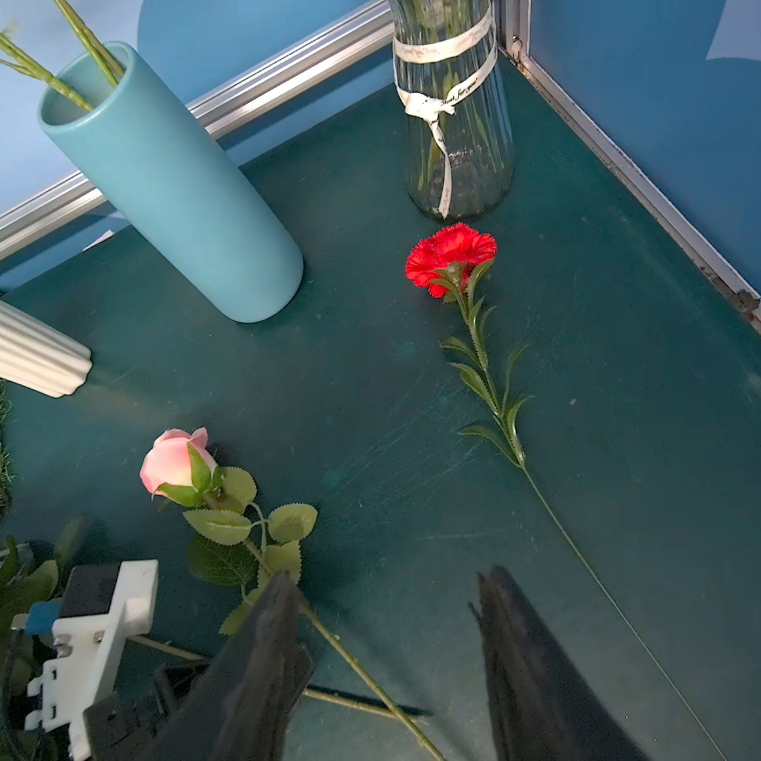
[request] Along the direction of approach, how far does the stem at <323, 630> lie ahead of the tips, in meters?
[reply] Looks like 0.129 m.
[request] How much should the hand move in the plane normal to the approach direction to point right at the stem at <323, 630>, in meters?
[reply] It's 0.042 m left and 0.209 m down.
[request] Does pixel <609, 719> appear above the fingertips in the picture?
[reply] No.
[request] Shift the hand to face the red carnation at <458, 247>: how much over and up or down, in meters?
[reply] Move 0.060 m right and 0.009 m up.
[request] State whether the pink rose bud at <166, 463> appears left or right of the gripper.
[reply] The pink rose bud at <166, 463>? left.
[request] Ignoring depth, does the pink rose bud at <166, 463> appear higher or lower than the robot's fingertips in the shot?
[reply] In the shot, the pink rose bud at <166, 463> appears higher than the robot's fingertips.
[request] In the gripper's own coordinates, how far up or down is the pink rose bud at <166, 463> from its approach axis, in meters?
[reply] It's 0.137 m down in the gripper's frame.
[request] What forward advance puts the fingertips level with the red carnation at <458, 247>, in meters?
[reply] 0.285 m ahead.
